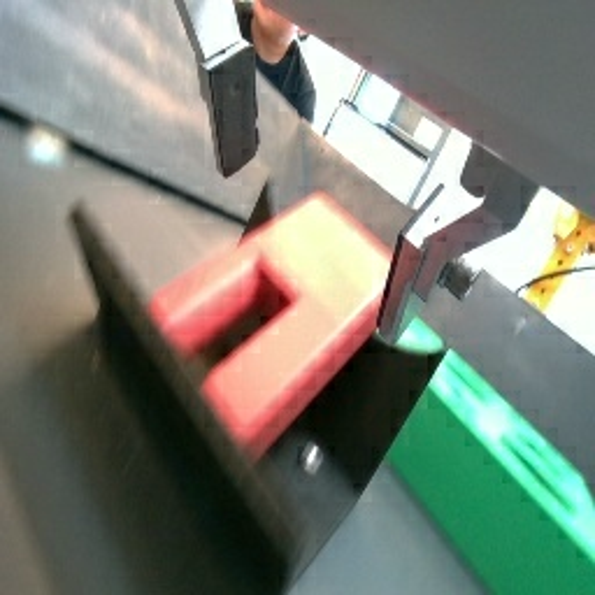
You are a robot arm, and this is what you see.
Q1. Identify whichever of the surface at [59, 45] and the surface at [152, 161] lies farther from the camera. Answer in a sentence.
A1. The surface at [152, 161] lies farther out.

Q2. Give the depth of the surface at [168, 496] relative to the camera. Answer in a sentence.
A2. Its depth is about 118 millimeters.

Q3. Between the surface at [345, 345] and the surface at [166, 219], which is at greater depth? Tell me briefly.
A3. the surface at [166, 219]

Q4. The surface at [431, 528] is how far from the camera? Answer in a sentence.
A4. The surface at [431, 528] sits about 209 millimeters away.

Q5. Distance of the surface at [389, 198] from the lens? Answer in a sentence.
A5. The surface at [389, 198] sits about 627 millimeters away.

